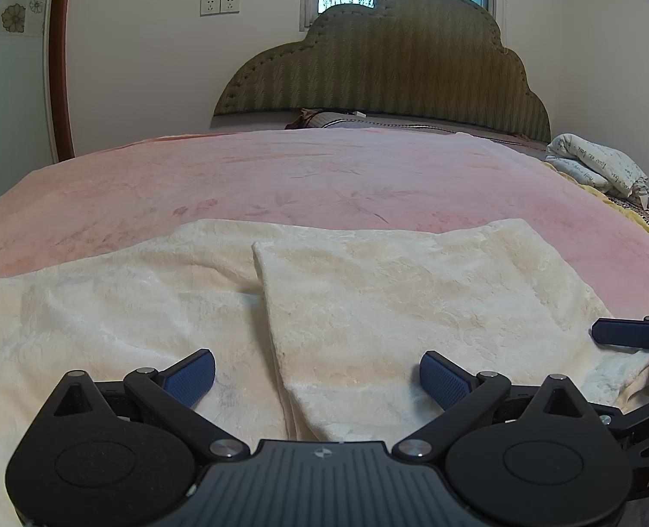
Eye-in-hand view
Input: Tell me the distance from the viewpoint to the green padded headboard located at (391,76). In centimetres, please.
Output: Roughly 125 cm.
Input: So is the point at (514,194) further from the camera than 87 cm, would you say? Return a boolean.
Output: false
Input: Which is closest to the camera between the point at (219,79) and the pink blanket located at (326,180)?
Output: Should be the pink blanket located at (326,180).
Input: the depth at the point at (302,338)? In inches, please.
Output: The depth is 5 in.
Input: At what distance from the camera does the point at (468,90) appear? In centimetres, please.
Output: Depth: 135 cm.
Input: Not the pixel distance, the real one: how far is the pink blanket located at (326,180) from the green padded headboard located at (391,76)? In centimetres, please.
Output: My estimate is 118 cm.
